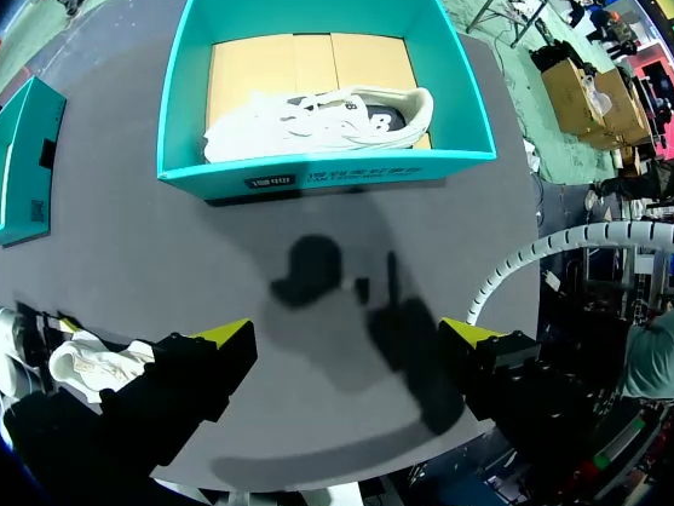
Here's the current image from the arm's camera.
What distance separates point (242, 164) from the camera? 0.201m
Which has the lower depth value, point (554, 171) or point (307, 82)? point (307, 82)
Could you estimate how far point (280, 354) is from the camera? 0.357m
